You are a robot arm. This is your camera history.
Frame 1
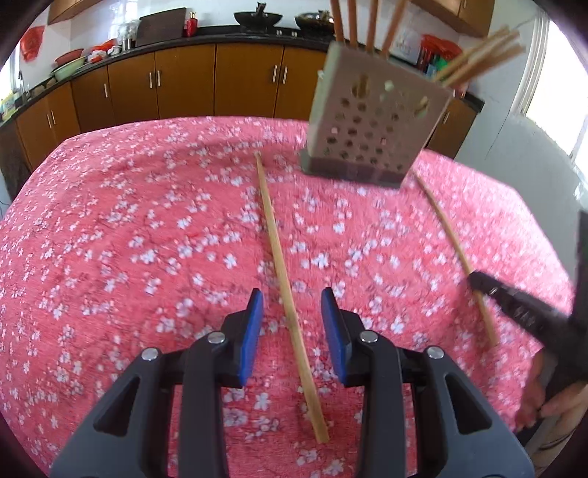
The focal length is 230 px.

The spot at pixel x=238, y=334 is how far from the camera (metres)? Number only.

0.080

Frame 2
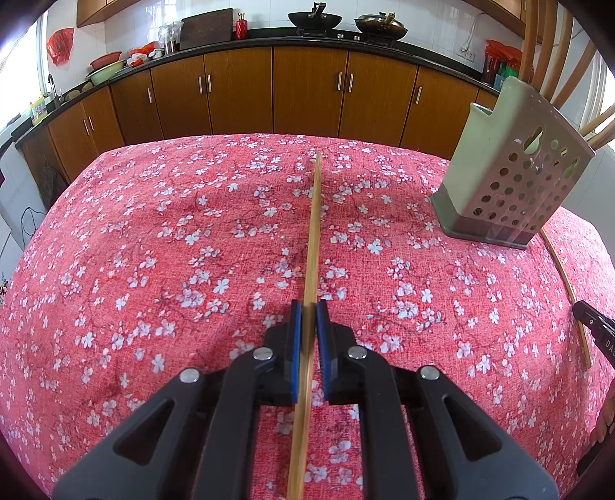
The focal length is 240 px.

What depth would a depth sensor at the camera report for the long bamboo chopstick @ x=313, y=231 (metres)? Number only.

0.157

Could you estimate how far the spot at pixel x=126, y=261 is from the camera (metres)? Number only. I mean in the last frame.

0.137

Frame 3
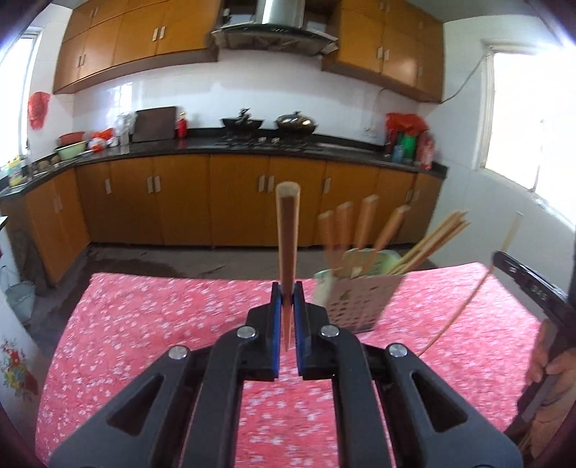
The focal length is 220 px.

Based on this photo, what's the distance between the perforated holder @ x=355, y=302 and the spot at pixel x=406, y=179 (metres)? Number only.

1.559

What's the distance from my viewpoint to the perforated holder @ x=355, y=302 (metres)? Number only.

0.310

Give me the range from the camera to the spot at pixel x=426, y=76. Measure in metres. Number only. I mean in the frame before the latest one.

0.868

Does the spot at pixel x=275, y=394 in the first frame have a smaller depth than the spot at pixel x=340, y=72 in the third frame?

Yes.

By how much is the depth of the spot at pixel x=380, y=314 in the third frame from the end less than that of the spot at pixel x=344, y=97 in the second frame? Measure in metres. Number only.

0.896

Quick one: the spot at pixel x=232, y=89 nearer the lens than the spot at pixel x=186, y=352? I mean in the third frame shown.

No.

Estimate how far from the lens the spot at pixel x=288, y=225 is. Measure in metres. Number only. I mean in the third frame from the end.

0.183

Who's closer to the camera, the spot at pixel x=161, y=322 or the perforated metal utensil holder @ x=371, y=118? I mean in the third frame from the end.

spot at pixel x=161, y=322

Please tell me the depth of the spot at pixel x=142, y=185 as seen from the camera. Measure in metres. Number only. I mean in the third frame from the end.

0.187

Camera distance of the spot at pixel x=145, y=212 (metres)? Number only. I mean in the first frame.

0.167

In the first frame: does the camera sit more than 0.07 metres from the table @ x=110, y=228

Yes.

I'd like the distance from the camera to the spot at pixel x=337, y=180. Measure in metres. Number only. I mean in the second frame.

0.205

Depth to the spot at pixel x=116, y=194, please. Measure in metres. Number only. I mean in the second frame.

0.185

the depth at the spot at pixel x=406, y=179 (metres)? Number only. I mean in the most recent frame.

1.512

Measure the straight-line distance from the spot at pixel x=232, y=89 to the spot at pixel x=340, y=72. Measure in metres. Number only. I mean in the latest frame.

0.922

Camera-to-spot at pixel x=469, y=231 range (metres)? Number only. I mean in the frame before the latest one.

0.170

